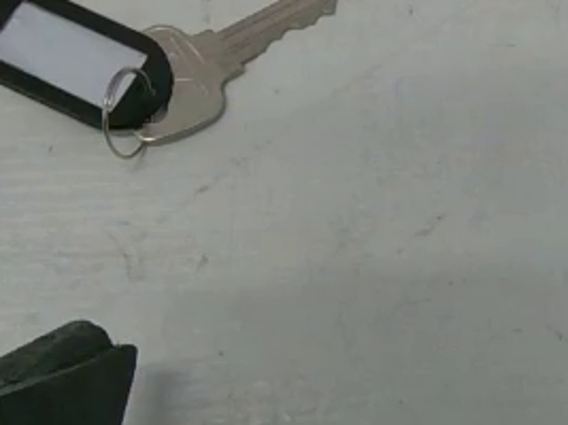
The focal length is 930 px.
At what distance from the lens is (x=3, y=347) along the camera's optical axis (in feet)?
0.582

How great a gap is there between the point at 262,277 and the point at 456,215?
40 millimetres

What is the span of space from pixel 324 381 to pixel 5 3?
102 millimetres

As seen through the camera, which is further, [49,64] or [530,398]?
[49,64]

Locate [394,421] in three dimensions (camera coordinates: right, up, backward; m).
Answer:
(0.021, -0.039, -0.170)

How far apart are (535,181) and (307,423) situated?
0.067 metres

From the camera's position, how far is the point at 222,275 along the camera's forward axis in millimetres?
181

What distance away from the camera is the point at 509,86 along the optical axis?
0.193 m

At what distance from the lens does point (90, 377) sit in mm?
140

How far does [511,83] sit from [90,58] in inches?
3.44

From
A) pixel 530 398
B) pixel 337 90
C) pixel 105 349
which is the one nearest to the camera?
pixel 105 349

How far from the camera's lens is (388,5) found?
20.0 cm

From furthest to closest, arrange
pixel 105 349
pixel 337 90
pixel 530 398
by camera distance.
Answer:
1. pixel 337 90
2. pixel 530 398
3. pixel 105 349

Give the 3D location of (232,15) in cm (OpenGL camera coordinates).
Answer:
(-1.0, 4.2, -20.0)

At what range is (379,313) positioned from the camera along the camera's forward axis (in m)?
0.177

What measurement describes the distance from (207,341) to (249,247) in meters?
0.020

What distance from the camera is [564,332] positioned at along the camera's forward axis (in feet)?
0.573

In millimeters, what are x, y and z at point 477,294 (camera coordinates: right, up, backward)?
(38, -16, -178)

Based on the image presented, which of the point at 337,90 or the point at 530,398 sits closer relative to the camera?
the point at 530,398

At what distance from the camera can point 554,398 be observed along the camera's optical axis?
0.170 m

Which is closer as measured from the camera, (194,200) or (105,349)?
(105,349)

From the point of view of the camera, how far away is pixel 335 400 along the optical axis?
0.563 feet
